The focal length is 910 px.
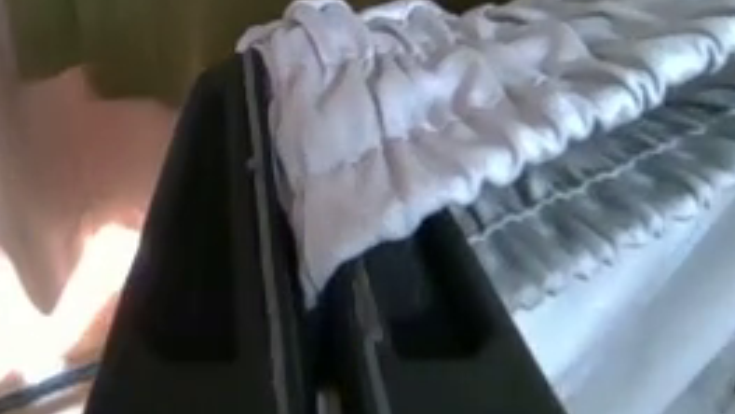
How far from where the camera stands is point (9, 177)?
800 millimetres

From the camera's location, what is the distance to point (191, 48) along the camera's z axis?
1.970ft

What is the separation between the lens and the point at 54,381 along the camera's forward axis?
100.9 cm

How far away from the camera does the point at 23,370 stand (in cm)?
100.6

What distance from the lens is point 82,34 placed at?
669 mm

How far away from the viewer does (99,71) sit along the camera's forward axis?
0.701m

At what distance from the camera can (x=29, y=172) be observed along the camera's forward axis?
82.4cm

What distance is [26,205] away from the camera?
2.791ft

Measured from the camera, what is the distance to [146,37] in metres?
0.645
